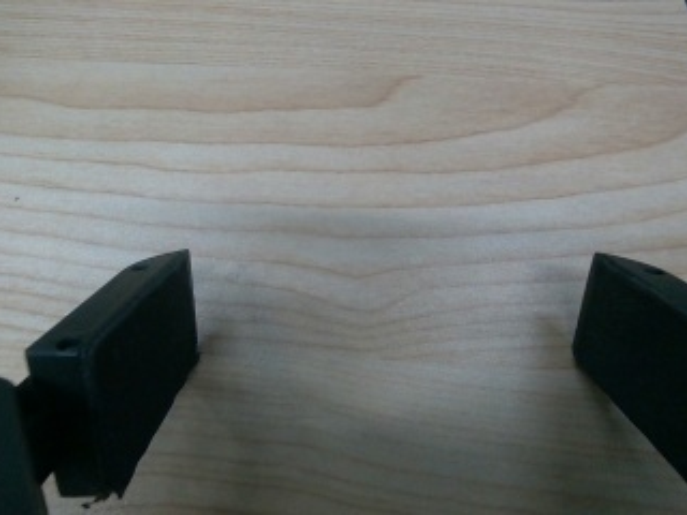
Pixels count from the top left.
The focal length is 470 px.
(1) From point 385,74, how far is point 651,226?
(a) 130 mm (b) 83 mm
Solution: b
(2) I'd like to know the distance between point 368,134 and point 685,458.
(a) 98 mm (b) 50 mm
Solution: a
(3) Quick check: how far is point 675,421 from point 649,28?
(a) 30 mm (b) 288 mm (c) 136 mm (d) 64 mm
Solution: c
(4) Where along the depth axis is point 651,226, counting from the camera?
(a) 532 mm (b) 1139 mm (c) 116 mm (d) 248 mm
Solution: c
